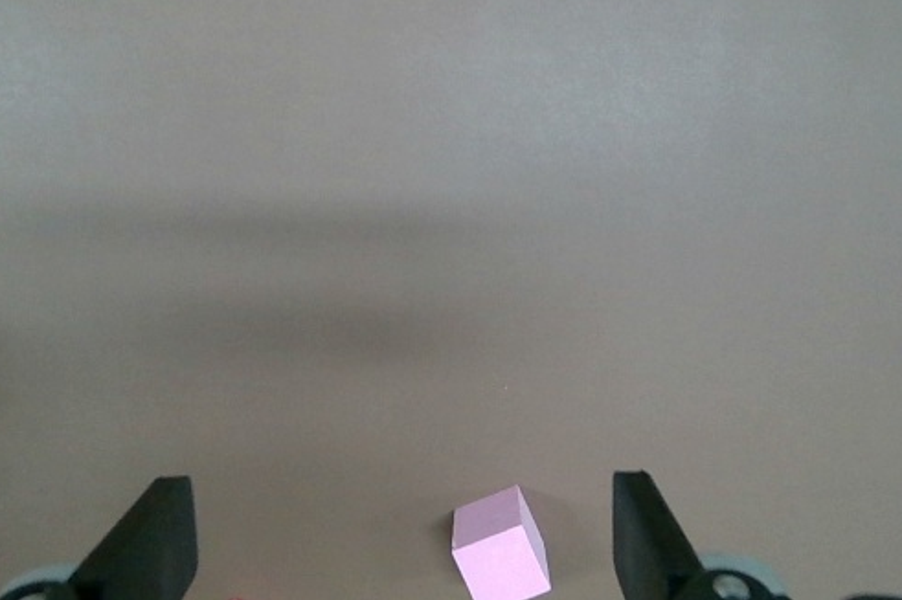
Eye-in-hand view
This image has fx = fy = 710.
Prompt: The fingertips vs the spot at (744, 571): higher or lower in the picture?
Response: Higher.

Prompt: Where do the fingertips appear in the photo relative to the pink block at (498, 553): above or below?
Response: Above.

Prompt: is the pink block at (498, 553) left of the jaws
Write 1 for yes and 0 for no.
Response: 0

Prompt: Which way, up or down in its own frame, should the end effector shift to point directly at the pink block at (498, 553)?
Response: Down.

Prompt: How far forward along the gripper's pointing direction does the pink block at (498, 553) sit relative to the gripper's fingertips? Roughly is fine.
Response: About 36 cm.

